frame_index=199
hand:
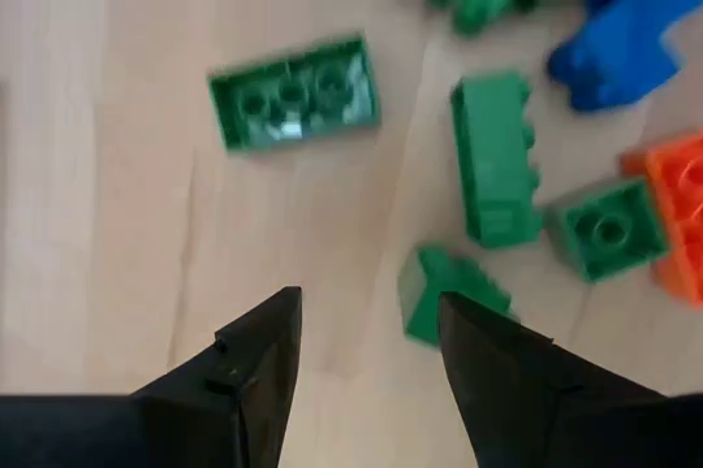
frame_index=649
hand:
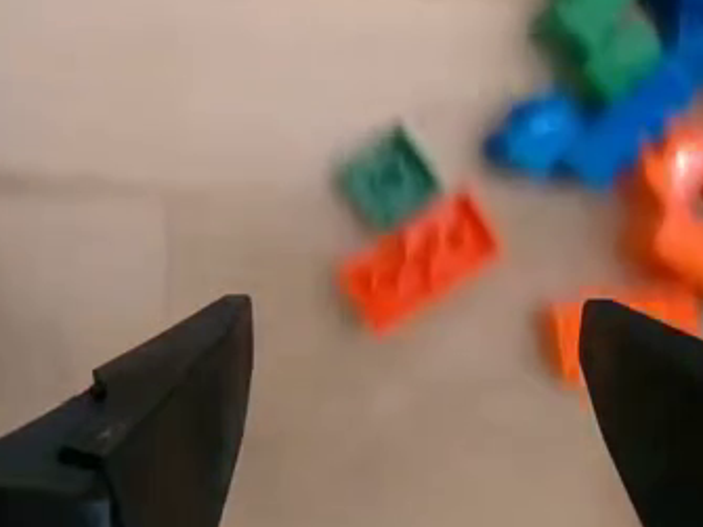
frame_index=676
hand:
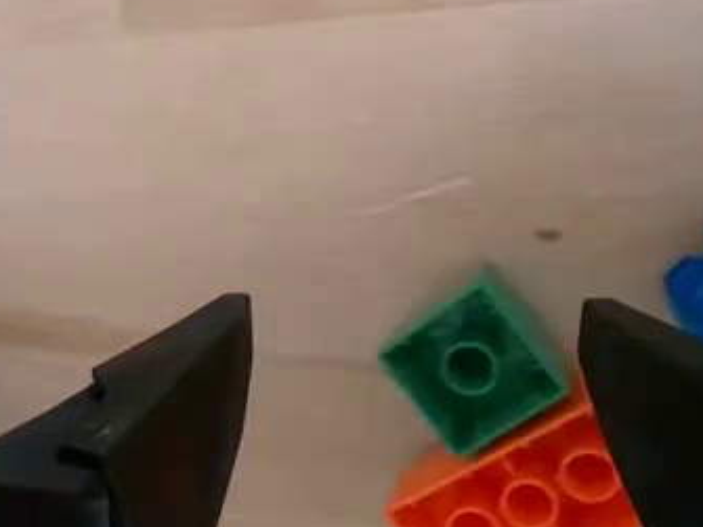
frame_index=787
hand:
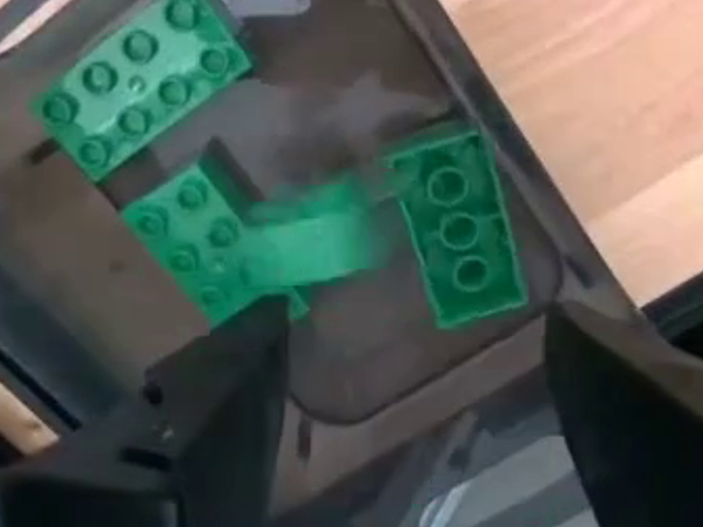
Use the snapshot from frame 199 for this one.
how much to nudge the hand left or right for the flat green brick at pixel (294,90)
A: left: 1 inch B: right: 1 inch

A

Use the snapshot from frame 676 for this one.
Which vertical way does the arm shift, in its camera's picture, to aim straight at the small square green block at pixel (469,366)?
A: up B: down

B

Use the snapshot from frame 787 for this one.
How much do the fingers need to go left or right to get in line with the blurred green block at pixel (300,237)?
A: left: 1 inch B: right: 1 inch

A

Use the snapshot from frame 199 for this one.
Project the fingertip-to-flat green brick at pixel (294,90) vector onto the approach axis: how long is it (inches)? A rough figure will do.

3 inches

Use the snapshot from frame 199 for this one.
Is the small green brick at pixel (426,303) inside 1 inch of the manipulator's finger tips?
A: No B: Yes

A

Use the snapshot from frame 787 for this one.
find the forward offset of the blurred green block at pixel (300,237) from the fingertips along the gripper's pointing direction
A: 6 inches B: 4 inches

B

